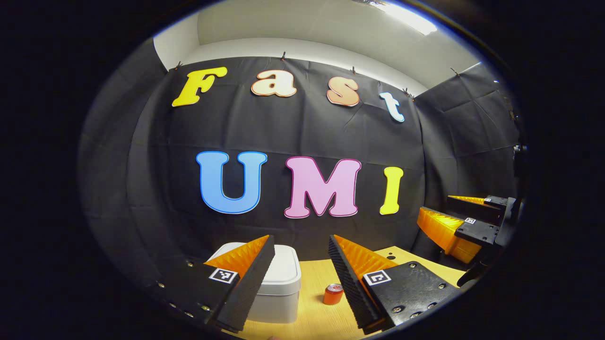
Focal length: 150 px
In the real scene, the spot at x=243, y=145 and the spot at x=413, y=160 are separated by 38.9 in, point to point.
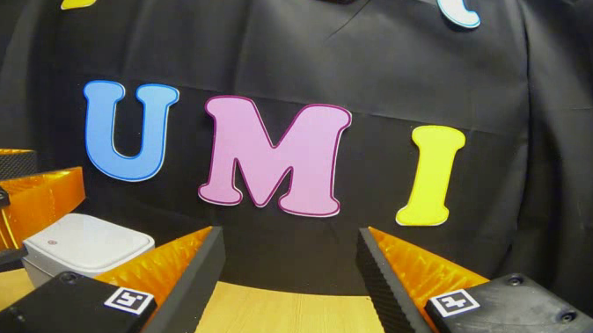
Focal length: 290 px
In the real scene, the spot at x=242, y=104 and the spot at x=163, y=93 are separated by 9.1 in, point to point.
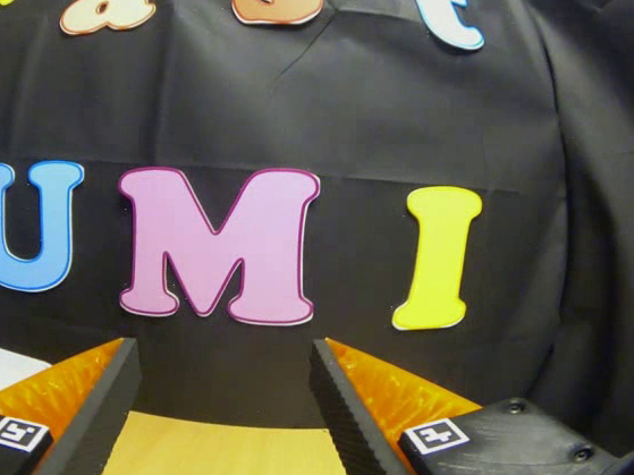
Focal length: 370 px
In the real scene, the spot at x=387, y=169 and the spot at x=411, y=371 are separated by 18.6 in, point to point.
